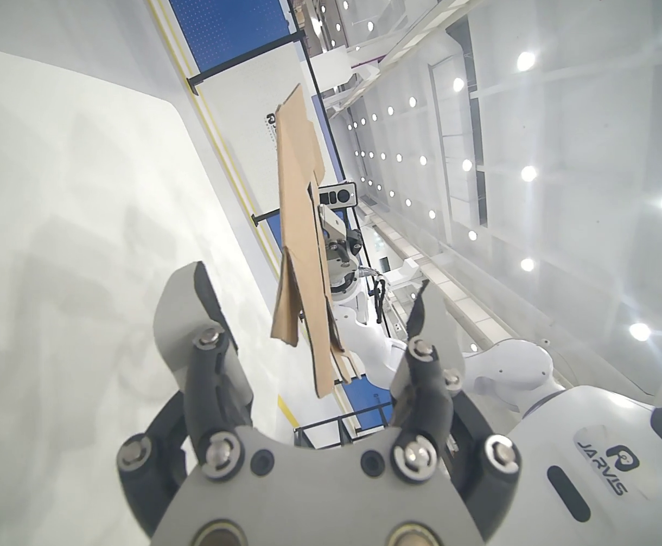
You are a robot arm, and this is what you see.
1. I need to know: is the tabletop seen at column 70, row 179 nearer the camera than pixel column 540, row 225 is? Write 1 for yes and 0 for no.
1
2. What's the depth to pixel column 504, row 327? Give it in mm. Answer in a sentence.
Looking through the camera, pixel column 504, row 327 is about 4867 mm away.
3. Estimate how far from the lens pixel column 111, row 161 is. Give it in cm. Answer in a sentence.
From where the picture was taken, pixel column 111, row 161 is about 26.6 cm away.
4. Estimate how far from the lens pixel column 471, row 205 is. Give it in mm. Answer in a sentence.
Pixel column 471, row 205 lies at roughly 4961 mm from the camera.
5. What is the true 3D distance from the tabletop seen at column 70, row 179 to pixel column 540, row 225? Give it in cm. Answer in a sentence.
The distance separating the tabletop seen at column 70, row 179 and pixel column 540, row 225 is roughly 482.9 cm.
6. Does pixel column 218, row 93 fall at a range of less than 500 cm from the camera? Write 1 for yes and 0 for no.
1
